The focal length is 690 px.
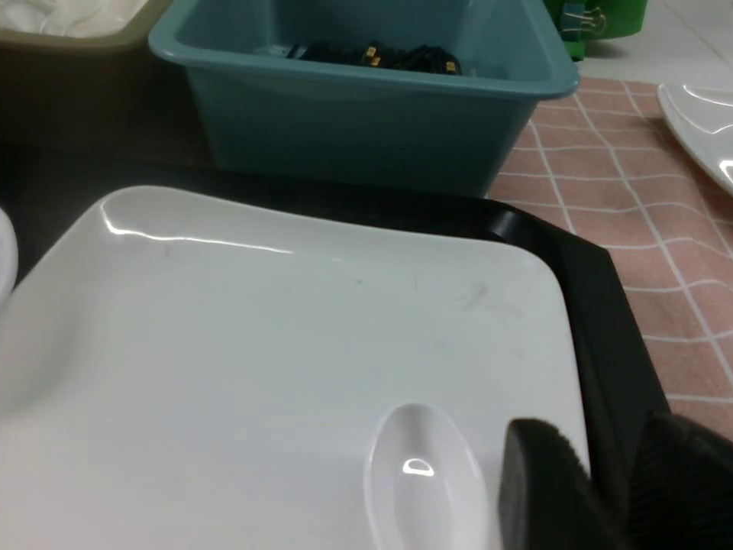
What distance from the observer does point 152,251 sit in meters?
0.343

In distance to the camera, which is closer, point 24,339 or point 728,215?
point 24,339

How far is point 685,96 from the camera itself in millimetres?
538

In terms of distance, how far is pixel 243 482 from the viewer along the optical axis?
0.830 feet

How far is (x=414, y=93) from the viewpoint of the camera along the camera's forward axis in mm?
363

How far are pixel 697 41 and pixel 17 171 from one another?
0.651 metres

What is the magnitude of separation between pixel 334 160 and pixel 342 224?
59mm

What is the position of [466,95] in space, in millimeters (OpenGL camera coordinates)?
(51, 91, -355)

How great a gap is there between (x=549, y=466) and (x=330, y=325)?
23.1 cm

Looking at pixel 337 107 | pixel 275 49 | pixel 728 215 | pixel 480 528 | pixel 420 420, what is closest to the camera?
pixel 480 528

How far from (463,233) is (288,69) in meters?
0.132

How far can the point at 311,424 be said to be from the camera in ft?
0.905

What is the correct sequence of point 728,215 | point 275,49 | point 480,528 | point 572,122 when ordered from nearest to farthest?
point 480,528
point 728,215
point 572,122
point 275,49

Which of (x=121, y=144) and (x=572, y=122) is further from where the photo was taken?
(x=572, y=122)

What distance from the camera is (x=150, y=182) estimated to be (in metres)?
0.403

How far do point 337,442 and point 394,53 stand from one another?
16.29 inches

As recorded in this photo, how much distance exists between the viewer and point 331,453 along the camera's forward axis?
0.266 m

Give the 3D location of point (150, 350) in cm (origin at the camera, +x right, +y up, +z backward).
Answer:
(-9.4, -3.3, -29.9)

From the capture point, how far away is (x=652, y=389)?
10.95 inches

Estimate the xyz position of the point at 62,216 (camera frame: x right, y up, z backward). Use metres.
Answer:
(-0.165, 0.032, -0.374)

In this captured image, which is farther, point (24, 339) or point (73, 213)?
point (73, 213)

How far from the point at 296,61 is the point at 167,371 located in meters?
0.172

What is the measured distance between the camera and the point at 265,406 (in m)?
0.281
